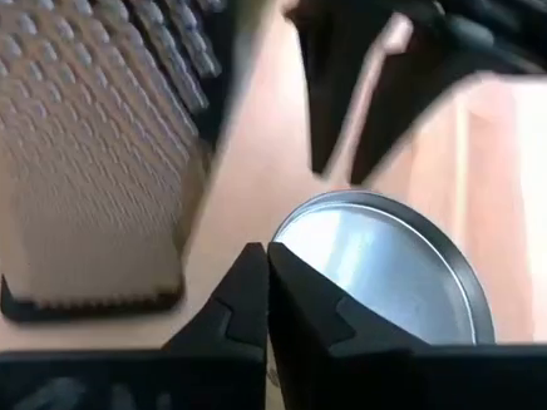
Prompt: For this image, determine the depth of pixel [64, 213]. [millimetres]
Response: 106 millimetres.

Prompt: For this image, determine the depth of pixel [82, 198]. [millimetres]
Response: 102 millimetres.

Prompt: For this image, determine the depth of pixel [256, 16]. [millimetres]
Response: 73 millimetres.

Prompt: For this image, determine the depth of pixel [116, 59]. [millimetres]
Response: 69 millimetres.

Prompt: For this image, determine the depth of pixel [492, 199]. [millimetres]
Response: 305 millimetres.

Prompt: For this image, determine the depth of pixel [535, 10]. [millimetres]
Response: 171 millimetres.

